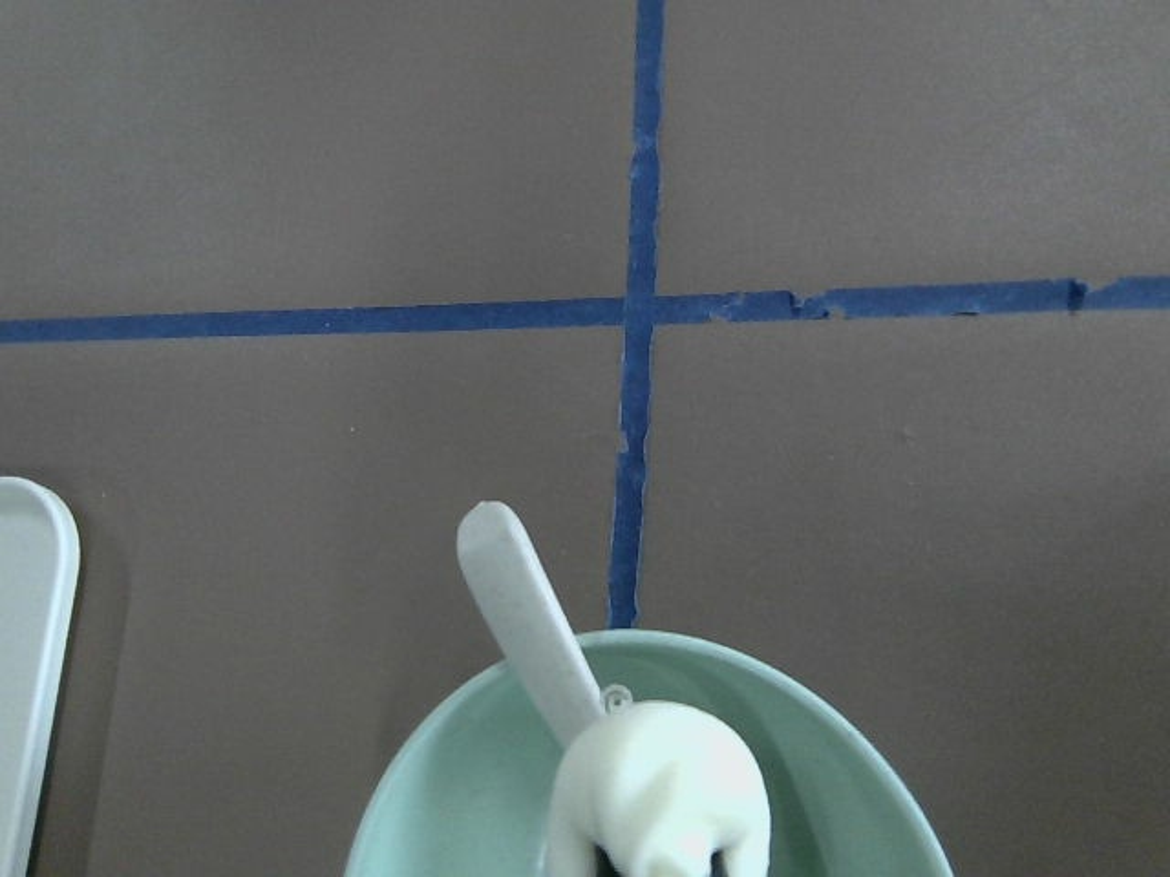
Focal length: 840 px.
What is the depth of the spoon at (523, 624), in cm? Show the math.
Physical size ≈ 1.7 cm
Edges: (496, 637), (560, 607)
Size in the image = √((560 - 496)² + (637 - 607)²) = 71 px
Distance from the camera = focal length × physical size / size in the image = 840 × 1.7 / 71 = 20.1 cm
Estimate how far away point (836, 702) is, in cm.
23.3
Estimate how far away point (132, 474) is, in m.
0.311
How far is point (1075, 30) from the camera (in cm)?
26.3
